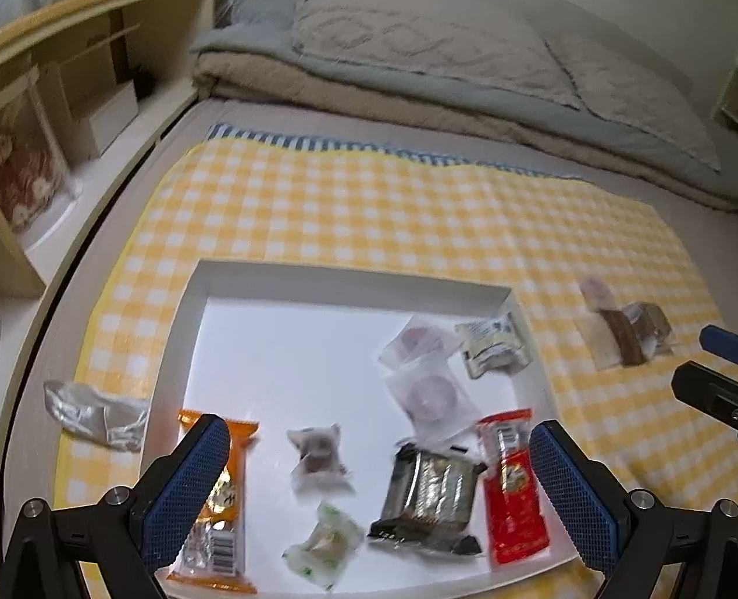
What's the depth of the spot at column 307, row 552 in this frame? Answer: 9.0 in
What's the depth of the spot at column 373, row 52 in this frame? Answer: 29.0 in
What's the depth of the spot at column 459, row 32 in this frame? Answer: 30.8 in
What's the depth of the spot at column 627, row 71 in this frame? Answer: 35.2 in
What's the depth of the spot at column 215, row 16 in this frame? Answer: 28.1 in
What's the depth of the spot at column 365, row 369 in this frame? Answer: 12.9 in
